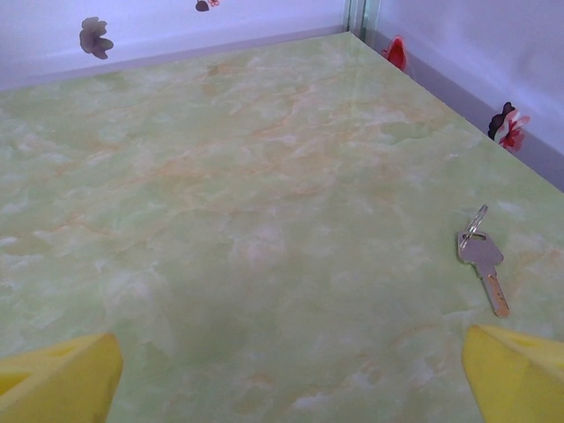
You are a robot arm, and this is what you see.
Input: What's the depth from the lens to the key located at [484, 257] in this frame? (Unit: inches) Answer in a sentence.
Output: Judging by eye, the key located at [484, 257] is 7.6 inches from the camera.
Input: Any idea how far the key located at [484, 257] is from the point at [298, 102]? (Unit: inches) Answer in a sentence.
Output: The estimated distance from the point at [298, 102] to the key located at [484, 257] is 7.9 inches.
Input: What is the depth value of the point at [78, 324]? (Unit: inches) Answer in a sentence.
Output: From the viewpoint of this photo, the point at [78, 324] is 6.7 inches away.
